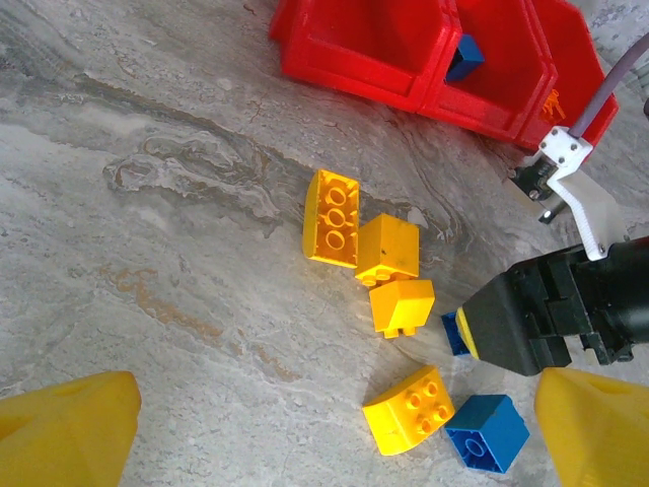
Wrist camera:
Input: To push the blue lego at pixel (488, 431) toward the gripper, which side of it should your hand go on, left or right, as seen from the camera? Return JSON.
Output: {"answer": "right"}
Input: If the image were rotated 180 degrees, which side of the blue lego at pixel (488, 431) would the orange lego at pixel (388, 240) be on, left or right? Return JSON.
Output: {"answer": "right"}
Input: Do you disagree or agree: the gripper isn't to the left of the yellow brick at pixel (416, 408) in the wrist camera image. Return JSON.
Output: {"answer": "disagree"}
